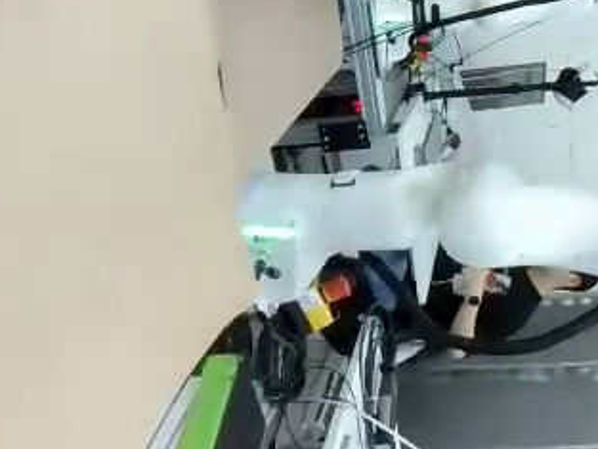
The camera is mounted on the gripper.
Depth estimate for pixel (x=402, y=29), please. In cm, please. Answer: 187.5 centimeters.
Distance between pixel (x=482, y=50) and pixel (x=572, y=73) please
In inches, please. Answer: 37.4 inches.
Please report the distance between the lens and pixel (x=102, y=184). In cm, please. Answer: 28.9 centimeters.
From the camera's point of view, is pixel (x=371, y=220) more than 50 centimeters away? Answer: Yes.
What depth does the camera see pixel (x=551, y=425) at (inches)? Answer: 124.5 inches.
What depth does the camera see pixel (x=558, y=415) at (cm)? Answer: 321.1 centimeters.
